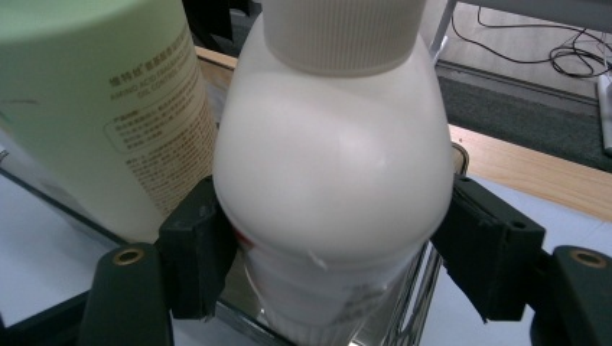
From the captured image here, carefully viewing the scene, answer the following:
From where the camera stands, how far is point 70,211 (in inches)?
6.80

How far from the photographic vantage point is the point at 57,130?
10.3 centimetres

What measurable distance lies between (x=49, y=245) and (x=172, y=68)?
0.713ft

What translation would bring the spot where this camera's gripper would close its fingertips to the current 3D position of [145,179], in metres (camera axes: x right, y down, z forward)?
(-0.076, -0.004, 0.019)

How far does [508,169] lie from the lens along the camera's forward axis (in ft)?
1.016

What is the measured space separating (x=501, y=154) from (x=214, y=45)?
1427 millimetres

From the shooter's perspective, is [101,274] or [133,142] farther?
[133,142]

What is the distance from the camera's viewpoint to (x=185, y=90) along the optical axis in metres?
0.124

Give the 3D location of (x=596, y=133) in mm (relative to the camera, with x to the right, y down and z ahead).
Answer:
(1120, -151, 1198)

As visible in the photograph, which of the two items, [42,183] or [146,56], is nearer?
[146,56]

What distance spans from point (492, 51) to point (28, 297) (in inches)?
72.89

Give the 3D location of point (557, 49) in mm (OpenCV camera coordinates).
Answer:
(1241, -605, 1531)

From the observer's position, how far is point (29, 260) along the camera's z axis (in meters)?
0.234

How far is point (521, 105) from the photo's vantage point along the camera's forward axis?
128.8 cm

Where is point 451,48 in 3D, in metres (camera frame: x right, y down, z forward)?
(0.720, -0.616, 1.544)

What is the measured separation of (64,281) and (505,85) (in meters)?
1.619

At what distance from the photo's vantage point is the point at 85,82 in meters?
0.094

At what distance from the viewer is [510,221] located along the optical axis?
71 millimetres

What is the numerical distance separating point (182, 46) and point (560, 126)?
4.994ft

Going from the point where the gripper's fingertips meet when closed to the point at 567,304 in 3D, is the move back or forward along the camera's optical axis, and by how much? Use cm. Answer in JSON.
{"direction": "back", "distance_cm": 5.6}

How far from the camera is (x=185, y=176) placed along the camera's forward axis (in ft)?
0.472

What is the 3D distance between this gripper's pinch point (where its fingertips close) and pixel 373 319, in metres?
0.138

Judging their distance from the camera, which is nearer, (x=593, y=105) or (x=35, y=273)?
(x=35, y=273)

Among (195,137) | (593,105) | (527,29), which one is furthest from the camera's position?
(527,29)

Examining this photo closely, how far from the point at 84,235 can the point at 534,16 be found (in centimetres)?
166.7

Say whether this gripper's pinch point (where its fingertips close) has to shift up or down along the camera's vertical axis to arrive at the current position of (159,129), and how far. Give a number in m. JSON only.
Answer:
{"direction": "up", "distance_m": 0.023}

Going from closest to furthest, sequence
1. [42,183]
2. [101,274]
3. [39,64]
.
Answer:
[101,274] < [39,64] < [42,183]
